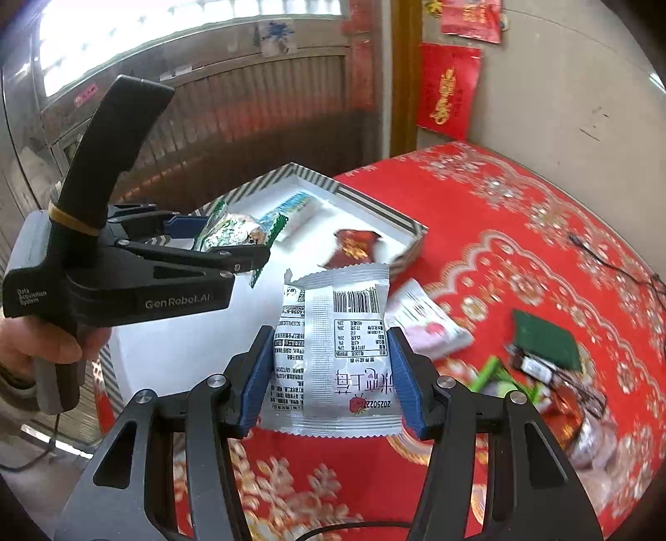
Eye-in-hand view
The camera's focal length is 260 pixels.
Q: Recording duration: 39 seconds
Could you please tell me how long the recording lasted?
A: The recording lasted 39 seconds.
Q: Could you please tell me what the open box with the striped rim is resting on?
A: The box is resting on a table covered with a red patterned cloth.
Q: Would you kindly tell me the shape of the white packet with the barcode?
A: The packet is roughly rectangular.
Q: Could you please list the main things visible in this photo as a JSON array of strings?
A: ["black grippers", "hand", "white printed packet", "striped box", "wrapped snacks", "patterned tablecloth", "red paper decorations", "black cable"]
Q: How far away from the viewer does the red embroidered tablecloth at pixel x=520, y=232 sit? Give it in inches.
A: 10.9 inches
